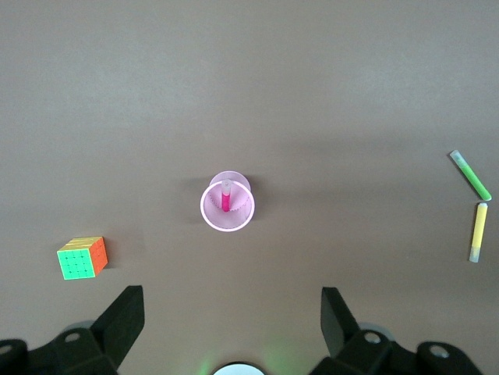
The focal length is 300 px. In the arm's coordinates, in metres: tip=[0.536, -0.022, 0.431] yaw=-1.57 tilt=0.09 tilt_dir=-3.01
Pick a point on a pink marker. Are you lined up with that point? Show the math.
Pink marker: at (226, 183)
Spot straight below the gripper: (243, 191)
Gap right in the picture ≈ -0.026 m
Gap up in the picture ≈ 0.013 m
Picture right, in the arm's axes = (cos(yaw), sin(yaw)) = (cos(-1.57), sin(-1.57)) = (0.001, -1.000)
Picture up, in the arm's axes = (-sin(yaw), cos(yaw)) = (1.000, 0.001)
Move = gap right * picture right + gap up * picture up = -0.026 * (0.001, -1.000) + 0.013 * (1.000, 0.001) = (0.013, 0.026) m
Target = tip + move = (0.536, -0.022) + (0.013, 0.026) = (0.549, 0.004) m
Distance to move = sqrt(0.013^2 + 0.026^2) = 0.029 m
Lined up (within 0.02 m)? 0.029 >= 0.02, so no
